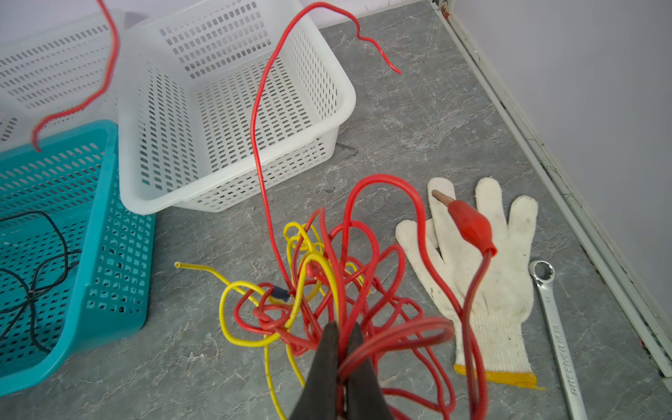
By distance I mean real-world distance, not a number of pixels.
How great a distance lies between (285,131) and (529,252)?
351 mm

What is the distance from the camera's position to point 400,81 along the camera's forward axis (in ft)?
1.280

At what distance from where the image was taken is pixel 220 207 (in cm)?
31.7

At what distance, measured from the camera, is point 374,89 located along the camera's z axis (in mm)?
390

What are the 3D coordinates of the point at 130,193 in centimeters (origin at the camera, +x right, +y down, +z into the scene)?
(-21.2, -0.8, 23.8)

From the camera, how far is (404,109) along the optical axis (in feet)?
1.198

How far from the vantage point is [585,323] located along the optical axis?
0.755ft

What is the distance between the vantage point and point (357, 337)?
7.7cm

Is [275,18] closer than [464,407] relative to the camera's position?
No

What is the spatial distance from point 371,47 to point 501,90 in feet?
0.760

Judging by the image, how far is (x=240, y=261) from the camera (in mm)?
305

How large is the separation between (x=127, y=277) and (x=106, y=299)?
37mm

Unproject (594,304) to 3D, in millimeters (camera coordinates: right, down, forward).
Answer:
(254, 97, 235)

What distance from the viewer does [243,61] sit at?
45.1cm

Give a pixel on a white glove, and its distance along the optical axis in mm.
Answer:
[502,284], 242 mm

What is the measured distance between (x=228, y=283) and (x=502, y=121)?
42.2 cm

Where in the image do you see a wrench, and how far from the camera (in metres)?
(554, 327), 0.228 metres

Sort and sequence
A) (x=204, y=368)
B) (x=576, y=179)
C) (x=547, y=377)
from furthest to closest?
(x=576, y=179) > (x=204, y=368) > (x=547, y=377)

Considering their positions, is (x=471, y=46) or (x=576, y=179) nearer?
(x=576, y=179)
